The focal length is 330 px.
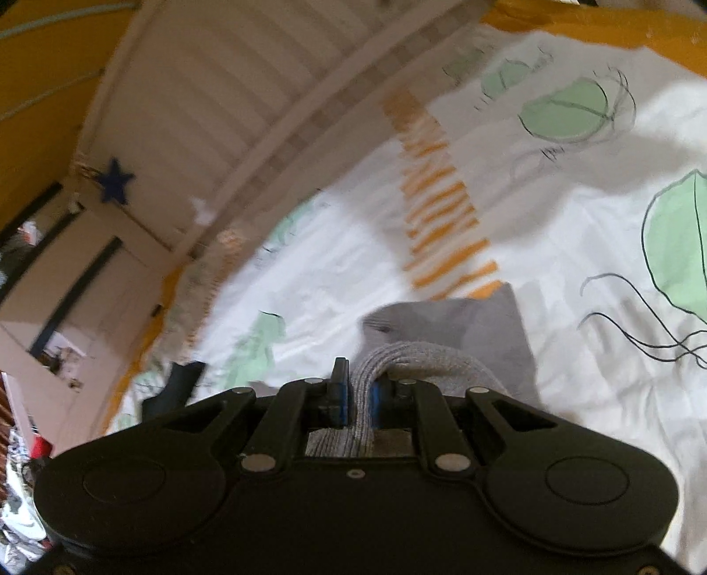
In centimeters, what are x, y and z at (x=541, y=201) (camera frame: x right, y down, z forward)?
(16.7, -8.2, 26.3)

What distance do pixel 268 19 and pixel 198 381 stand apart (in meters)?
1.124

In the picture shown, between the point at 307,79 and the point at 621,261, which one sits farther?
the point at 307,79

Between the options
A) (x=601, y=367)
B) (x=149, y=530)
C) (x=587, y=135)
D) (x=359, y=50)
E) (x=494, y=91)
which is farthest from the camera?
(x=359, y=50)

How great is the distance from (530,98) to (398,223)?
278mm

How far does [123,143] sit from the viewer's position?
1.081m

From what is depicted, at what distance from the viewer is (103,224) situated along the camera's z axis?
3.968ft

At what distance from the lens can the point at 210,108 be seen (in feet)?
3.311

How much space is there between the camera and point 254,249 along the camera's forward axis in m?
1.029

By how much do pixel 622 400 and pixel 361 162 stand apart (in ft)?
2.348

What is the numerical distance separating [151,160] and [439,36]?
4.038 feet

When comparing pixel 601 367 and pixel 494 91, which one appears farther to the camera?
pixel 494 91

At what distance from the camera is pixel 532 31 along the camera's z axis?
0.470 metres

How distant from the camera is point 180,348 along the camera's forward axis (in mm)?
957

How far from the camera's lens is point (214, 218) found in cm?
129.6

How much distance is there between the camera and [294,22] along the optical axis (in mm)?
794

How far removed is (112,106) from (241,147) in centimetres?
69.2

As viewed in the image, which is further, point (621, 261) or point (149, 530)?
point (621, 261)

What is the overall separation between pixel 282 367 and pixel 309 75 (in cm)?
95.5

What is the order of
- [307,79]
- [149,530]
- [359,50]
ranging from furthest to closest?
[307,79], [359,50], [149,530]

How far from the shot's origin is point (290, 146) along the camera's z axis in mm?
1097

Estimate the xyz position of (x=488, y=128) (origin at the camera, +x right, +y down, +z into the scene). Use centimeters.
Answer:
(18.8, -23.7, 41.2)

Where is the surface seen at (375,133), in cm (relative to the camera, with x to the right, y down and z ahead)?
(4.2, -41.2, 79.7)
